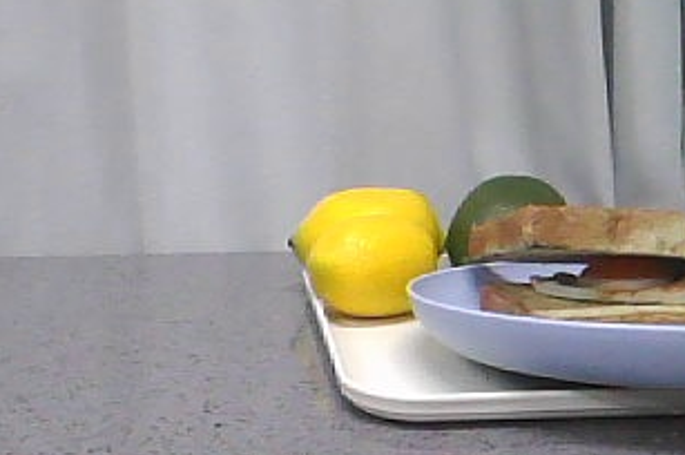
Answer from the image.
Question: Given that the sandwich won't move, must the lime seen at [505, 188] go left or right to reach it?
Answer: right

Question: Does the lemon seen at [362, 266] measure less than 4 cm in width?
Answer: no

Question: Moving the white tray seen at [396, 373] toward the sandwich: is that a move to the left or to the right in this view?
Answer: right

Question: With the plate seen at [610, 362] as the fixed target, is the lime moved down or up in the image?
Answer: down

